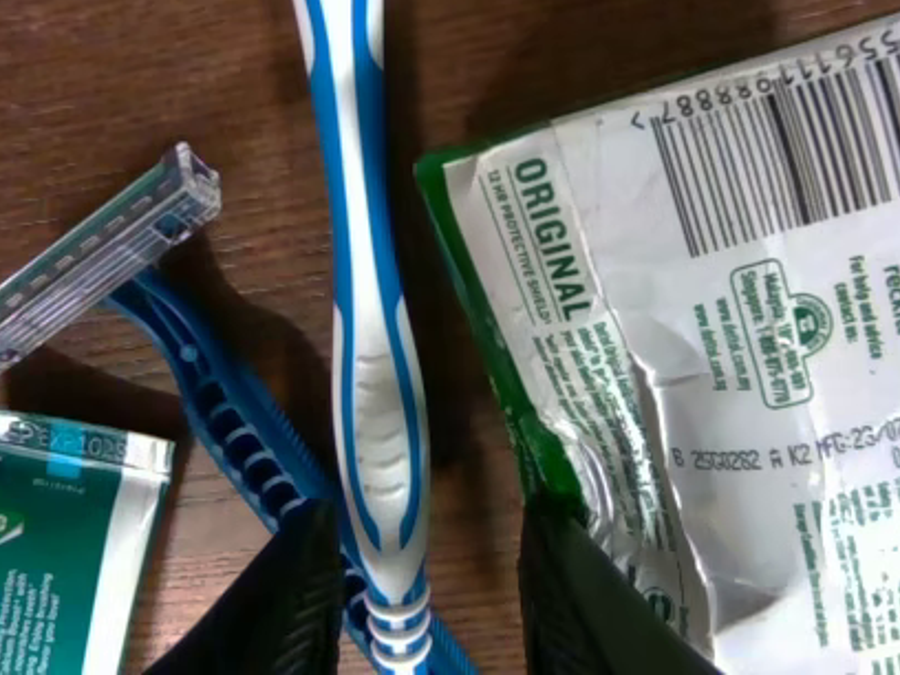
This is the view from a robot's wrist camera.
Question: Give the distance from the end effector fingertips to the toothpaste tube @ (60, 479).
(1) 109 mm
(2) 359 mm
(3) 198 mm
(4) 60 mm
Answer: 4

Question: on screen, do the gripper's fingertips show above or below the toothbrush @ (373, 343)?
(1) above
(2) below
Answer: 2

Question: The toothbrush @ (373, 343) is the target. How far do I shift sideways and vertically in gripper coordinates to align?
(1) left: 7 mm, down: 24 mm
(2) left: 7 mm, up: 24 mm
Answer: 2

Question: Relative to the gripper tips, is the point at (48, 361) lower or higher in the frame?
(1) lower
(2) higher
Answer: 2

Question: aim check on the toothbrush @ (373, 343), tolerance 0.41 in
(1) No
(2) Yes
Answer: 1

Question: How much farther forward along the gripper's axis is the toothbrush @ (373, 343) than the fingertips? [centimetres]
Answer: 0.8 cm

